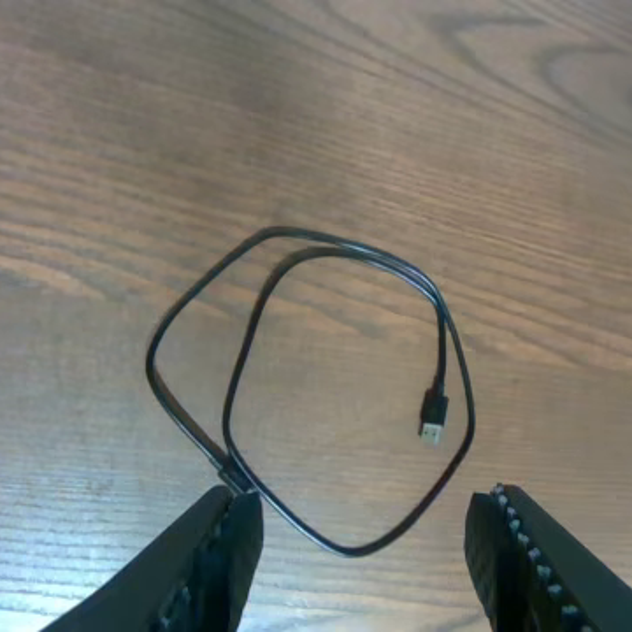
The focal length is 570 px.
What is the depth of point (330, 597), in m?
0.365
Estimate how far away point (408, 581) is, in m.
0.384
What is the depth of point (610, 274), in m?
0.472
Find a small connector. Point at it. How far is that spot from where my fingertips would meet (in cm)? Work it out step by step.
Where the fingertips would meet: at (361, 518), depth ≈ 9.5 cm
Small connector: at (436, 402), depth ≈ 39.9 cm
Ahead = object depth − fingertip depth = 39.9 − 9.5 = 30.4 cm
Right of the fingertips ≈ 4.9 cm
Down from the fingertips ≈ 2.6 cm
Distance = √(ahead² + right² + down²) = √(30.4² + 4.9² + 2.6²) = 30.9 cm
